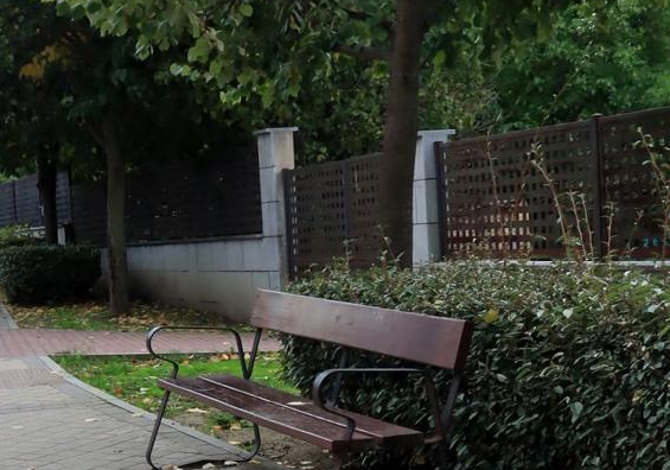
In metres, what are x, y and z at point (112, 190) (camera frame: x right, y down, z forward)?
(-3.55, -0.71, 18.31)

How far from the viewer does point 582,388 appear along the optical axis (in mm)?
4746

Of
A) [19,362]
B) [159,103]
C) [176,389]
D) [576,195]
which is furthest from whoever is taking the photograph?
[159,103]

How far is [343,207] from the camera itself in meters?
14.2

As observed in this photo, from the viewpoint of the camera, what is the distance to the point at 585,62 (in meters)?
33.3

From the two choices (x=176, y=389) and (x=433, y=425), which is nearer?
(x=433, y=425)

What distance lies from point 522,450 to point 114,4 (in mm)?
4058

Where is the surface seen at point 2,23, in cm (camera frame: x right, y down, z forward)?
(-457, -293, 1571)

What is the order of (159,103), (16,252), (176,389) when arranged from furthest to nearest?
(16,252)
(159,103)
(176,389)

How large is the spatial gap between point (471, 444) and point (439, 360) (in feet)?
1.53

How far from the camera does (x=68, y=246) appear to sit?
68.5 ft

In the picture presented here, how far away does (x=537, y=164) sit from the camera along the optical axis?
7016 mm

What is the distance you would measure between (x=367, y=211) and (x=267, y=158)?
9.61 ft

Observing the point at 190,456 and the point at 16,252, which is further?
the point at 16,252

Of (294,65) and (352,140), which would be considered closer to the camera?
(294,65)

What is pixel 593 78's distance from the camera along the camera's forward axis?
34.0 metres

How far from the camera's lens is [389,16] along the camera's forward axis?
28.9 feet

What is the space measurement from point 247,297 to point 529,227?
7.15 meters

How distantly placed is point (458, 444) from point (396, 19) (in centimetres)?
327

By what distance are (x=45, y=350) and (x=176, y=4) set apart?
716 cm

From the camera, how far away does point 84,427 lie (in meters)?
8.51

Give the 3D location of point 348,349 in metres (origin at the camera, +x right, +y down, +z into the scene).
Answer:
(0.07, 0.67, 6.81)

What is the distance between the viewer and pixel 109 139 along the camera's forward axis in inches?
697
